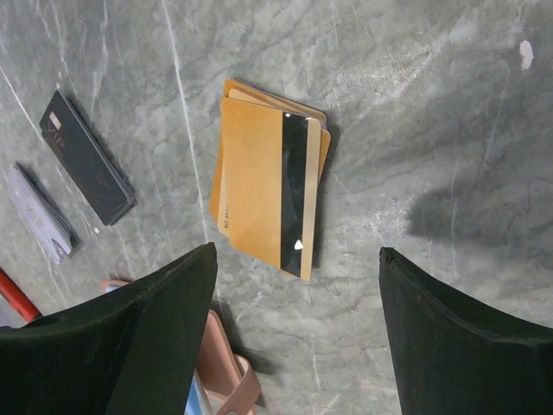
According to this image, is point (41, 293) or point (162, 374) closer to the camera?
point (162, 374)

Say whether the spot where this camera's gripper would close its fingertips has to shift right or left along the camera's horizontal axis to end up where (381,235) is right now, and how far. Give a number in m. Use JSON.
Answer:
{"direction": "right", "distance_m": 0.039}

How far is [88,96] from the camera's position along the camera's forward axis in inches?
9.99

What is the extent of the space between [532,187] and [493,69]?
0.04m

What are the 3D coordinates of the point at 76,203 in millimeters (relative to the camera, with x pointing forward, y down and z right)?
(336, -3, -170)

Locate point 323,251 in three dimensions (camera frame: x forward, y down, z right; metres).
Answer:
(0.187, 0.022, 0.024)

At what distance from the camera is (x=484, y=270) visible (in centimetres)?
14.1

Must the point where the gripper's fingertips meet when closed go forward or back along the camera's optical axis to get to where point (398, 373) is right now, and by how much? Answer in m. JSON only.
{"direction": "back", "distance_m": 0.039}

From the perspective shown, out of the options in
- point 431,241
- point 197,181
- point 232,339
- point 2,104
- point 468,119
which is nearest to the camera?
point 468,119

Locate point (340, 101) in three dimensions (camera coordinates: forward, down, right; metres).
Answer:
(0.148, -0.042, 0.026)

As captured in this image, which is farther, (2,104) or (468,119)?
(2,104)

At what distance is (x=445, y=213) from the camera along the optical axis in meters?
0.14

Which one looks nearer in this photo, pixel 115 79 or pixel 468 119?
pixel 468 119

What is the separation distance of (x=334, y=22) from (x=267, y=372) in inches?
9.09

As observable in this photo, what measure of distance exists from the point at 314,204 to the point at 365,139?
39 millimetres

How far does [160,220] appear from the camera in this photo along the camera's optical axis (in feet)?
0.87

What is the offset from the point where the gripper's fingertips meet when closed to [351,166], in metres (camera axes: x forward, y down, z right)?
(0.008, -0.035, 0.024)

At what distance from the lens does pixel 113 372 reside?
76 millimetres

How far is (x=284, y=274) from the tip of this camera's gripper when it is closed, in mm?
67

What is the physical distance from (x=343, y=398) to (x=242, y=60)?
0.20 metres

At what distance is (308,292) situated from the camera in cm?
20.8

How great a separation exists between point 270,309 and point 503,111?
171mm

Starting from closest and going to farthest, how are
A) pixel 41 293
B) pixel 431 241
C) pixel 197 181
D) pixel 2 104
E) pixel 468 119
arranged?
pixel 468 119 → pixel 431 241 → pixel 197 181 → pixel 2 104 → pixel 41 293

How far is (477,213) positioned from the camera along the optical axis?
13.3cm

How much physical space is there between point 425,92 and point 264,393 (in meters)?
0.25

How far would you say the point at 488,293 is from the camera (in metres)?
0.14

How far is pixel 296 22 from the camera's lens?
0.475 feet
